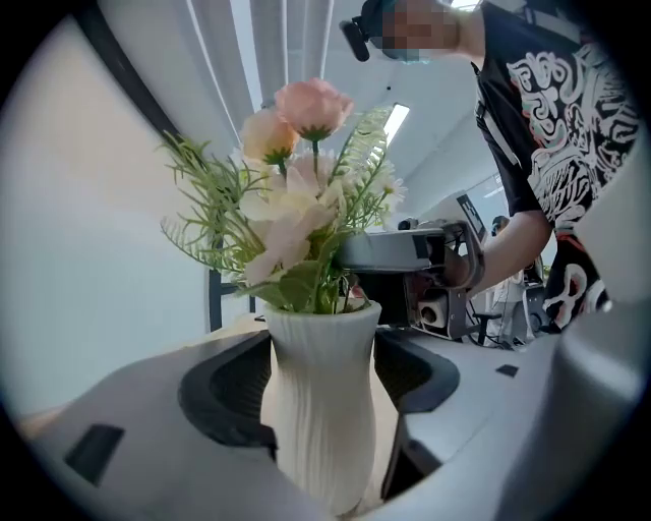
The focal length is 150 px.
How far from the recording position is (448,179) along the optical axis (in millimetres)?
2349

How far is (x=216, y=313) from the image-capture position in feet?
3.47

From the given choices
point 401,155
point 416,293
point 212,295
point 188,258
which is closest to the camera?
point 416,293

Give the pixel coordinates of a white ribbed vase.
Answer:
(319, 398)

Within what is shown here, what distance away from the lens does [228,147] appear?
749 mm

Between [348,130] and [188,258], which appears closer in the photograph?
[188,258]

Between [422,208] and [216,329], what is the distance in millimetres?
4366

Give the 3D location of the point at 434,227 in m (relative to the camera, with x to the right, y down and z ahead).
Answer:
(0.104, -0.029, 0.125)

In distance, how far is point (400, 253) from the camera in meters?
0.10

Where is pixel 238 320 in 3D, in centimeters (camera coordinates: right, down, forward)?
(-51.6, 37.4, 82.2)

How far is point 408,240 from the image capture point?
106 millimetres

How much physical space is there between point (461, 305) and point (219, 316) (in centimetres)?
144.6

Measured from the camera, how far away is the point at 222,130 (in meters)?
0.62

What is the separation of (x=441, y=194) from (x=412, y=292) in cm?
368.4

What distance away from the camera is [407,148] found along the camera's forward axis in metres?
2.44

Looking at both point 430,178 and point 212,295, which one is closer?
point 212,295

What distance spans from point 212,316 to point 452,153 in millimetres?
4240

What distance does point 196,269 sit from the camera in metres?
0.94
